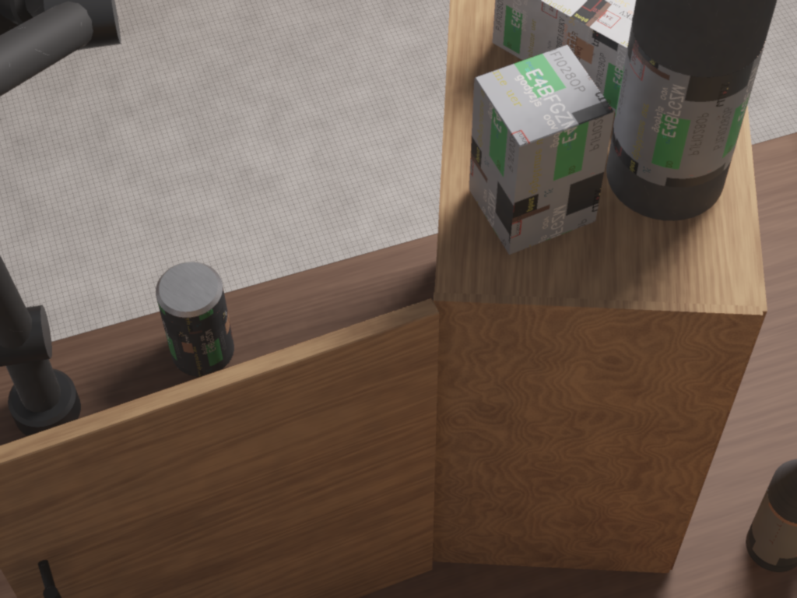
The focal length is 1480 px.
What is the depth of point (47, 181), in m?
2.62
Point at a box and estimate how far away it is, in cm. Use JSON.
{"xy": [538, 148], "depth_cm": 97.4}
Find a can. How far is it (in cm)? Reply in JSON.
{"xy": [195, 318], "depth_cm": 144.2}
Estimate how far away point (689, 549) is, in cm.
142.8
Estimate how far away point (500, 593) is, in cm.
140.4
